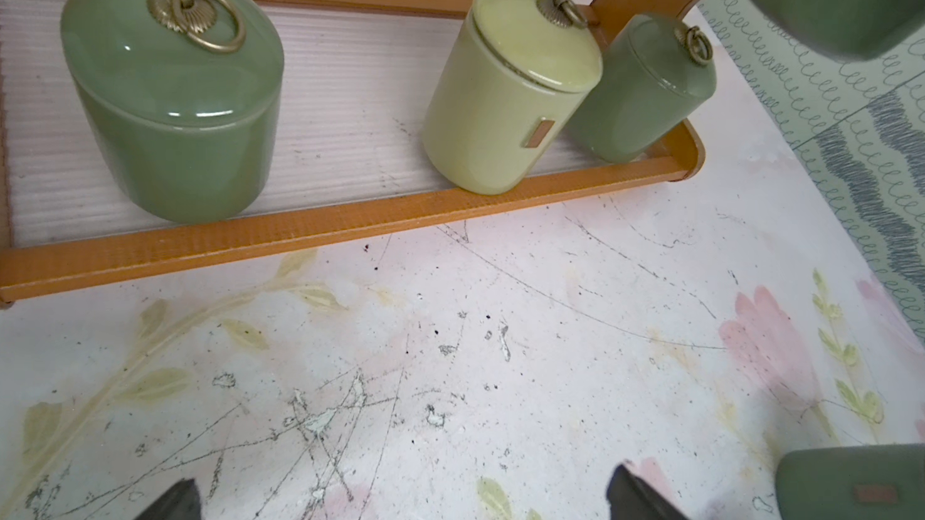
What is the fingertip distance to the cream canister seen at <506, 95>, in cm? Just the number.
18.5
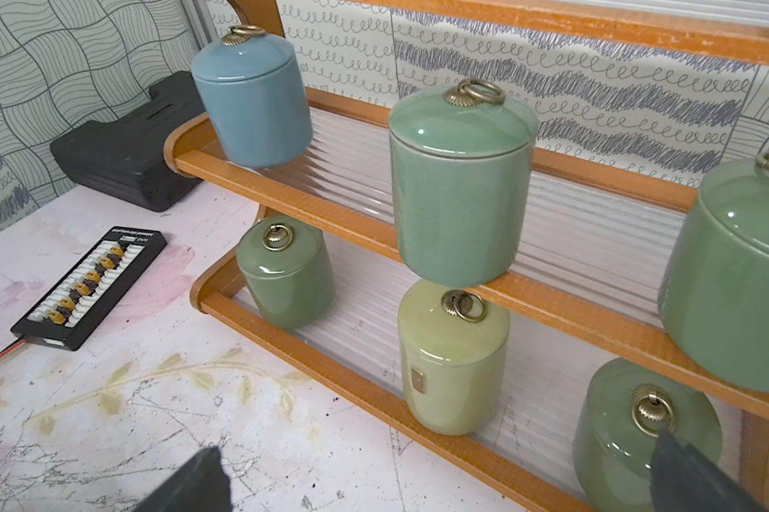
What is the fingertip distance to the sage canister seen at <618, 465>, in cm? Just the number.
20.7
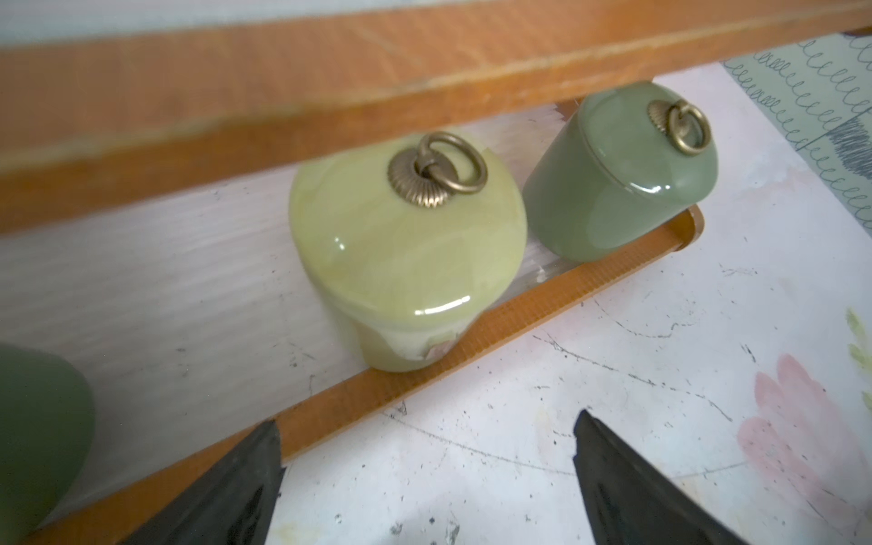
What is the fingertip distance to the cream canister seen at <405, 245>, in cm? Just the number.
5.7
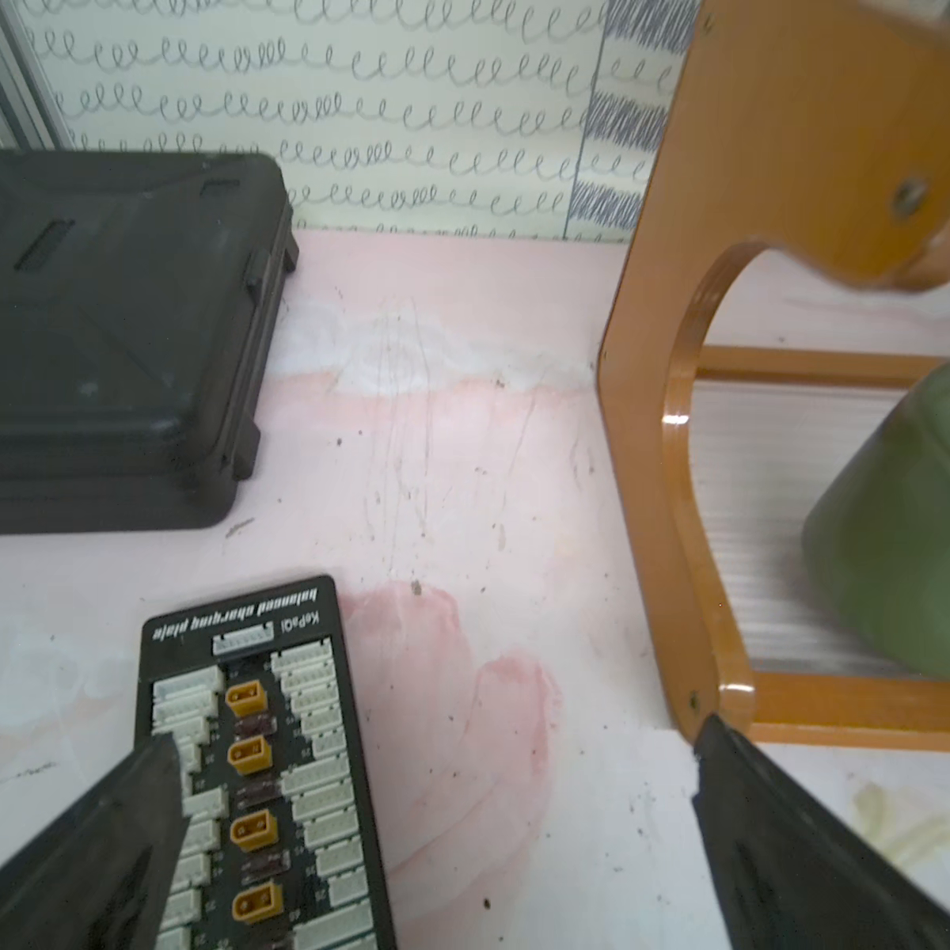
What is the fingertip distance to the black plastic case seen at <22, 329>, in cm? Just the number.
22.6
